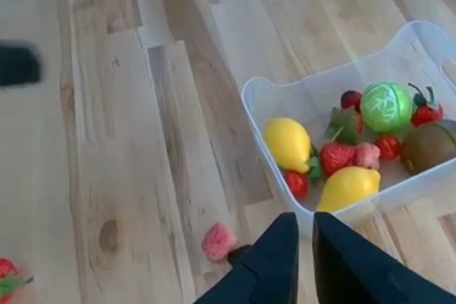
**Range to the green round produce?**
Approximately 36.2 centimetres.

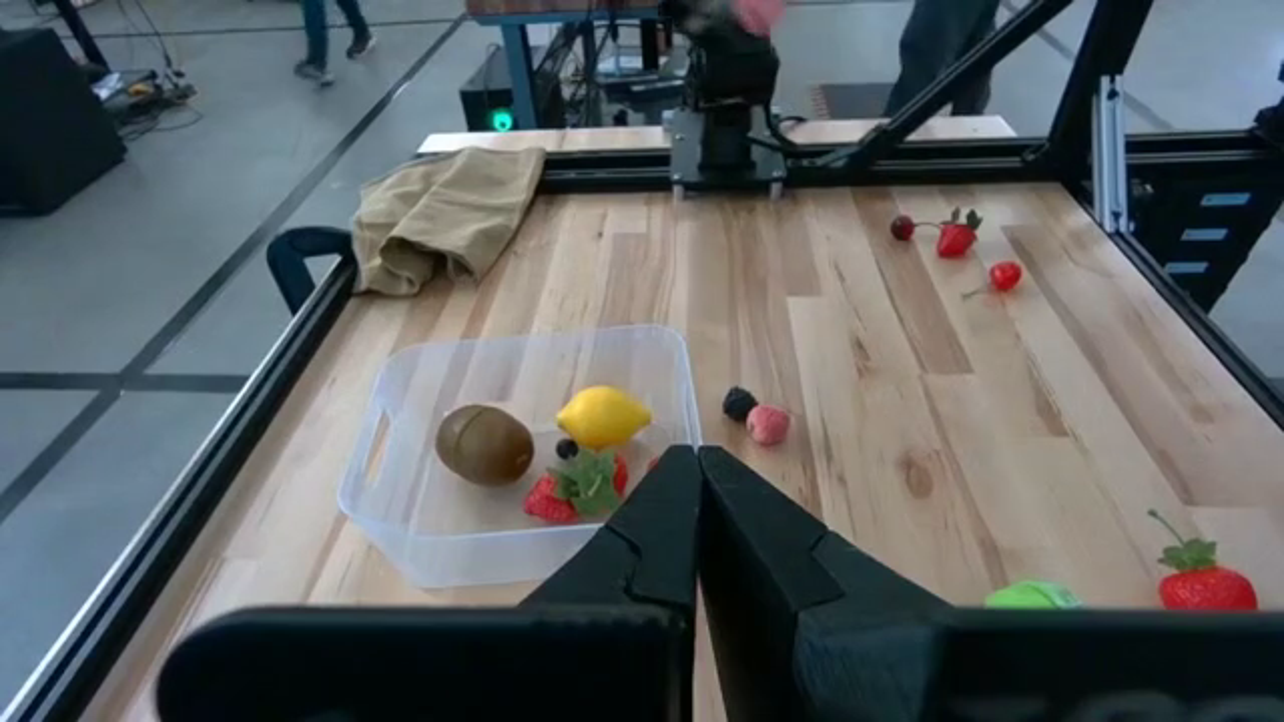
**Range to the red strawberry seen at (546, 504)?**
Approximately 41.2 centimetres.

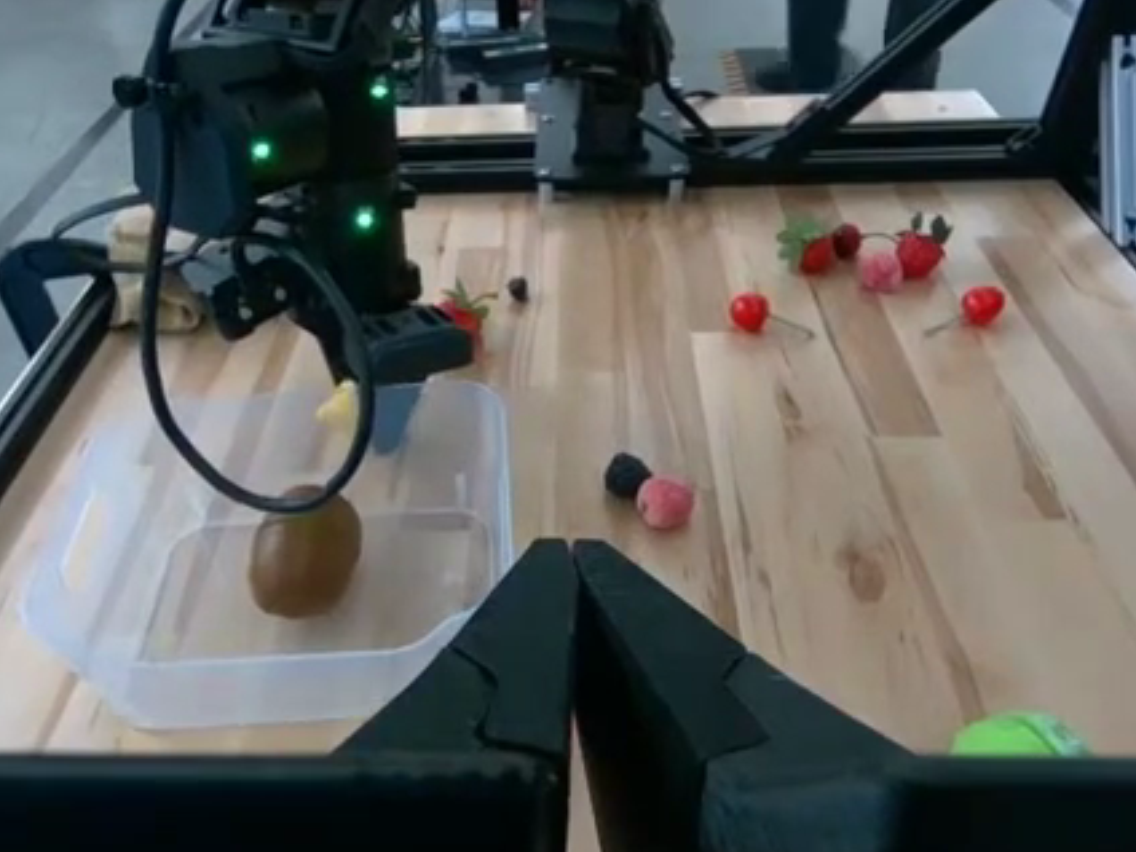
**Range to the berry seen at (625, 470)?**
Approximately 46.2 centimetres.

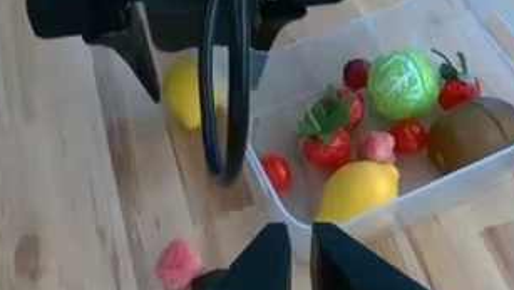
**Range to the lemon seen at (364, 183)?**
Approximately 33.0 centimetres.

